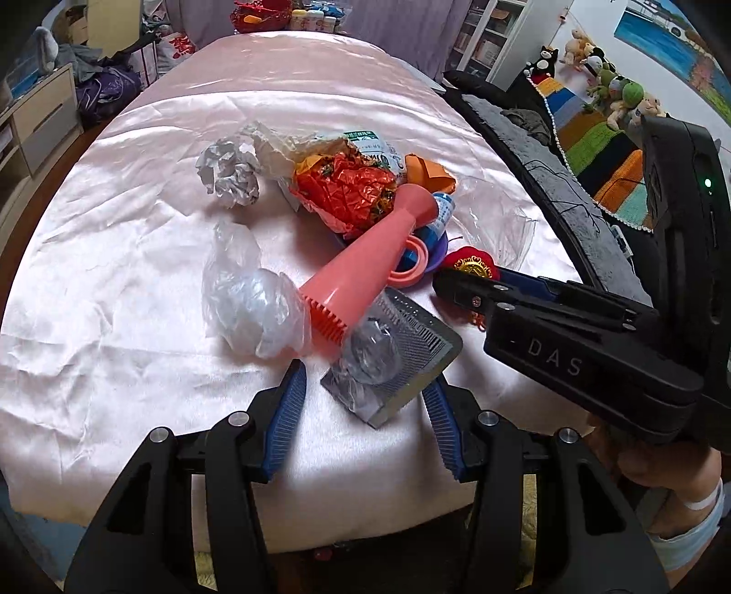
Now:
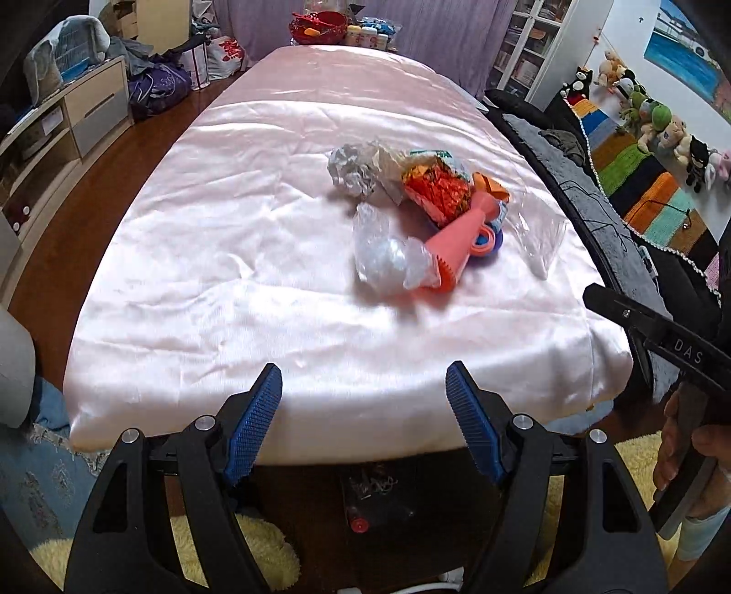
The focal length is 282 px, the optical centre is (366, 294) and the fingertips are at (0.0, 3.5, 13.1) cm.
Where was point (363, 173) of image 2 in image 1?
[238, 175]
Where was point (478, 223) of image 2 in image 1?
[401, 233]
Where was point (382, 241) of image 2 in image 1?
[238, 279]
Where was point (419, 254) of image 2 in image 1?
[273, 303]
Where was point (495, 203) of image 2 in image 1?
[431, 198]
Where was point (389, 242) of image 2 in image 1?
[251, 279]
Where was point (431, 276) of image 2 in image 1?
[297, 335]
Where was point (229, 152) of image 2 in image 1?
[118, 167]
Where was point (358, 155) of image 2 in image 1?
[235, 151]
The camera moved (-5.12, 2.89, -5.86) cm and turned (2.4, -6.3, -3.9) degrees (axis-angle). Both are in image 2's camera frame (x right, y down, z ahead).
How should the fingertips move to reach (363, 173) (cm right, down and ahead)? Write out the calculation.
In image 1: (238, 175)
Lens distortion: too large to triangulate
Depth by eye ~ 20.9 cm
Right of the camera ~ -0.2 cm
Down from the camera ~ -9.5 cm
From the fingertips = (right, down, depth) - fingertips = (-0.2, -9.5, 20.9) - (0.0, 3.5, 13.1) = (-0.2, -13.0, 7.8) cm
Between the fingers? no
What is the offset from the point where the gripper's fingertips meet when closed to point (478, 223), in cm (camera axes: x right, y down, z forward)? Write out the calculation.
In image 1: (401, 233)
Lens distortion: too large to triangulate
Depth by eye ~ 19.5 cm
Right of the camera ~ 8.4 cm
Down from the camera ~ -5.3 cm
From the fingertips = (right, down, depth) - fingertips = (8.4, -5.3, 19.5) - (0.0, 3.5, 13.1) = (8.4, -8.8, 6.4) cm
Between the fingers? no
